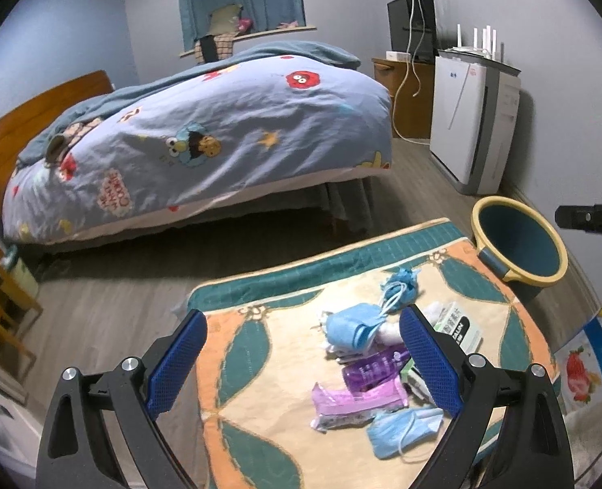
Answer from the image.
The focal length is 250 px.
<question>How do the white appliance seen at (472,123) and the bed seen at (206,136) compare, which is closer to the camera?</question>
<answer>bed</answer>
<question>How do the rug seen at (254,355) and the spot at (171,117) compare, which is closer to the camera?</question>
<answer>rug seen at (254,355)</answer>
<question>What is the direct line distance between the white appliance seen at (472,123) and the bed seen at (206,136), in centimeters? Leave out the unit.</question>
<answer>92.4</answer>
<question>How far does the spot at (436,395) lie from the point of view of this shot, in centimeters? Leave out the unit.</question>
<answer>6.7</answer>
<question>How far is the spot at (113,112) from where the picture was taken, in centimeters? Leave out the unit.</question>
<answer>71.3</answer>
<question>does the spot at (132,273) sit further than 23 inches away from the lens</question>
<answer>yes</answer>
